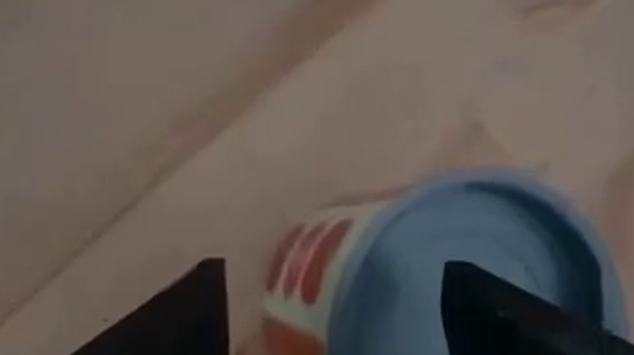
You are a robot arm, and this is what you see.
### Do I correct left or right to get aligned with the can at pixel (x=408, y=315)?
right

